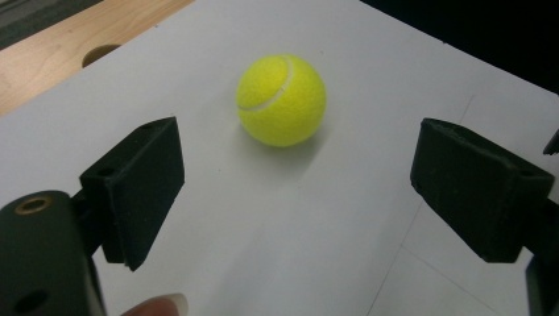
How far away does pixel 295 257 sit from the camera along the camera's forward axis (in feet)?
0.628

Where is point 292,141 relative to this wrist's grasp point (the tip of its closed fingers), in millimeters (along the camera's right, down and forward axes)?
(4, -7, 96)

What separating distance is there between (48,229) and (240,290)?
0.140 meters

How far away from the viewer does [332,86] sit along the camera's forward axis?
0.275m

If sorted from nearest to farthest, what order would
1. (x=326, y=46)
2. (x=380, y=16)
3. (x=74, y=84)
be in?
(x=74, y=84), (x=326, y=46), (x=380, y=16)

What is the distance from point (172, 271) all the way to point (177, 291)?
0.040ft

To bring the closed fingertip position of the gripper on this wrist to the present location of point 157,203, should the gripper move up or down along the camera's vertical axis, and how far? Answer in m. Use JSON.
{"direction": "down", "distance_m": 0.018}

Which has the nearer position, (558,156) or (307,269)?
(307,269)

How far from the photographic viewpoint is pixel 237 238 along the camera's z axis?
0.193 m

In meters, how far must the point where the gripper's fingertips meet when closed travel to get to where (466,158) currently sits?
0.055

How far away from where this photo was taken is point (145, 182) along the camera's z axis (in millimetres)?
78

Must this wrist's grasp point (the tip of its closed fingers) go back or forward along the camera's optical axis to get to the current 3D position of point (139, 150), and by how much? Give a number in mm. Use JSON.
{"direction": "back", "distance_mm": 32}

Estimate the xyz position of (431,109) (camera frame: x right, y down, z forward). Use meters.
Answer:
(0.146, -0.047, 0.274)

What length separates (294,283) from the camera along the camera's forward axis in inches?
7.21

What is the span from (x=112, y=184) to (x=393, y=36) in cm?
34.3

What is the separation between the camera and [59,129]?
0.219 meters

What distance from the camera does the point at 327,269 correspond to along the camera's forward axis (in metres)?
0.190

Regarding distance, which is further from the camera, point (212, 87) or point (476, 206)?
point (212, 87)

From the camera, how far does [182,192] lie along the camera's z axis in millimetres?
205

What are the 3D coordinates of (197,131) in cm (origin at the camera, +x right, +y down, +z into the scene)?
(-6.7, -2.2, 23.3)

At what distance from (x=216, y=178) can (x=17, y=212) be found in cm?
15.1

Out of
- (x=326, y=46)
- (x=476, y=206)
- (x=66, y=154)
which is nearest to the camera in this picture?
(x=476, y=206)

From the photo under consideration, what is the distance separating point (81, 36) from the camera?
0.994 feet

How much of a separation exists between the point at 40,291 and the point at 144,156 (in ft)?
0.125

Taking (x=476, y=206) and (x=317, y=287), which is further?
(x=317, y=287)

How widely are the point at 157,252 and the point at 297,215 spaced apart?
0.315 ft

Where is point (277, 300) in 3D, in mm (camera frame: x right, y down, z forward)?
(-1, 89, 177)
